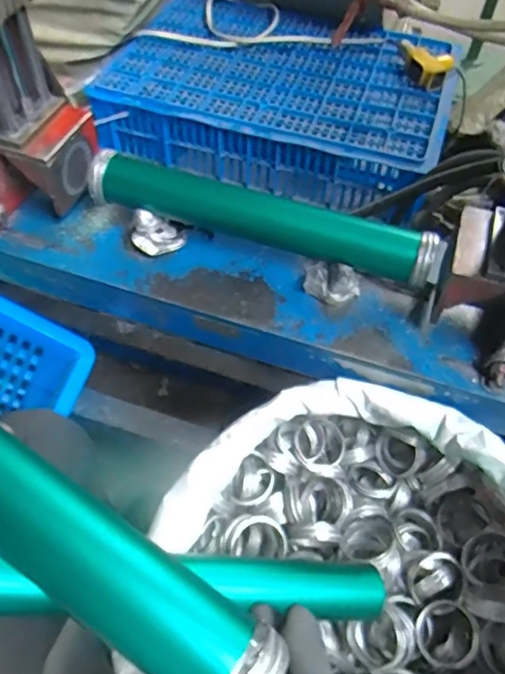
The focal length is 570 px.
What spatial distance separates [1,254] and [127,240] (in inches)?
5.42

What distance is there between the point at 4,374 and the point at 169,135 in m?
0.512

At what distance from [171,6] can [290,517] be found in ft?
3.578

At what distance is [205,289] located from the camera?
23.84 inches

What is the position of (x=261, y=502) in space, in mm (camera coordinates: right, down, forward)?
(9, 172, 597)

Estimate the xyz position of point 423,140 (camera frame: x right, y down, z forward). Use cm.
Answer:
(28.8, -33.1, 96.3)

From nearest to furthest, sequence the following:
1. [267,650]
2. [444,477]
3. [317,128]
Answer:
[267,650] → [444,477] → [317,128]

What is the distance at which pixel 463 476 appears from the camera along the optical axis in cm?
60.9

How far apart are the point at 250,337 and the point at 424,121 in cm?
63.2

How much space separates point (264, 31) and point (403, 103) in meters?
0.343

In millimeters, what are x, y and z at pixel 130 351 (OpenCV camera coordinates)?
(-212, 25, 997)

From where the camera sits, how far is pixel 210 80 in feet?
3.514

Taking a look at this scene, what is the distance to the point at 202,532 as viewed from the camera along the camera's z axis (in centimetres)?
55.7

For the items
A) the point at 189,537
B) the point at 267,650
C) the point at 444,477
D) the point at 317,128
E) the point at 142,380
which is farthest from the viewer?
the point at 142,380

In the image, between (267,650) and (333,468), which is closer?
(267,650)

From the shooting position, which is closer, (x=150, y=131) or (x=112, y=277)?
(x=112, y=277)

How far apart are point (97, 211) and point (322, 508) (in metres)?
0.425

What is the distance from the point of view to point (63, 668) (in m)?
0.831

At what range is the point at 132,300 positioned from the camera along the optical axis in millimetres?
618

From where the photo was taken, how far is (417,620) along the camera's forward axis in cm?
55.1

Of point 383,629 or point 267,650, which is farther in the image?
point 383,629

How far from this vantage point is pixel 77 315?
99.4 cm

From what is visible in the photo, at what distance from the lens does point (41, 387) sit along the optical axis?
0.842 metres
